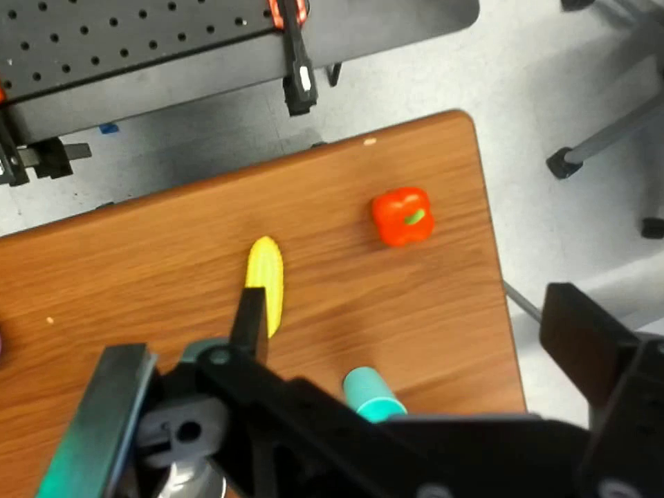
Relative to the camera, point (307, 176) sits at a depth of 43.8 cm.
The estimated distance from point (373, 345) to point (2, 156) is 35.8 cm.
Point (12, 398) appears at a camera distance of 44.6 cm.
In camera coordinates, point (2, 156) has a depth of 40.2 cm.
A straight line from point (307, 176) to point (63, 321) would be 24.8 cm long.
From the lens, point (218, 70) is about 44.7 cm away.
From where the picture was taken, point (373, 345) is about 48.7 cm away.
